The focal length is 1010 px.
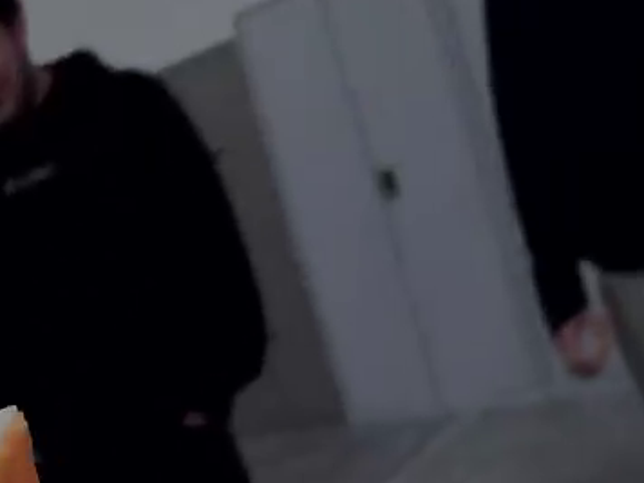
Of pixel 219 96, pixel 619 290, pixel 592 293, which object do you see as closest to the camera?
pixel 619 290

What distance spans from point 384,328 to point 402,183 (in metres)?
0.67

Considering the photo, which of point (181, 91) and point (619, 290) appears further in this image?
point (181, 91)

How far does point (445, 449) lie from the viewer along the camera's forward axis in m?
3.90

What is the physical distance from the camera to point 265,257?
4564 millimetres

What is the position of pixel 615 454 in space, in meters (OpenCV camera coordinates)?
(1.009, 0.735, 3.281)

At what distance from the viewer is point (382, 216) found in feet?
13.59

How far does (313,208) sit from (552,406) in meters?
1.31

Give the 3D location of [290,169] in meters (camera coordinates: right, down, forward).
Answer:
(-0.137, -0.312, 4.326)

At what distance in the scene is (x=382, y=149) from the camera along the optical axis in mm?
4044

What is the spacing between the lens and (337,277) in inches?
171.70

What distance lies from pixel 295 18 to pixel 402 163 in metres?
0.76

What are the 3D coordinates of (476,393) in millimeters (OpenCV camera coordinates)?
(644, 635, 4132)

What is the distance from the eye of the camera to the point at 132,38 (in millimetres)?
4543

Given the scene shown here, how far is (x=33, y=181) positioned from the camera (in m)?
1.54

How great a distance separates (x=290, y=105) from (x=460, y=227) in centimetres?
89.9

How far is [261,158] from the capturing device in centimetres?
441.8

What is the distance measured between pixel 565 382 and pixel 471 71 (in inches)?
50.99

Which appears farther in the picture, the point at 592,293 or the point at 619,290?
the point at 592,293

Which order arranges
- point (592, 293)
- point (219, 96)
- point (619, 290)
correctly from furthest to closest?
point (219, 96) → point (592, 293) → point (619, 290)

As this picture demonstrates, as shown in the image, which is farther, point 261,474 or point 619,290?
point 261,474

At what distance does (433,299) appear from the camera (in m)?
4.12

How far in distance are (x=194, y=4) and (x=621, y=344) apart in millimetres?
3030
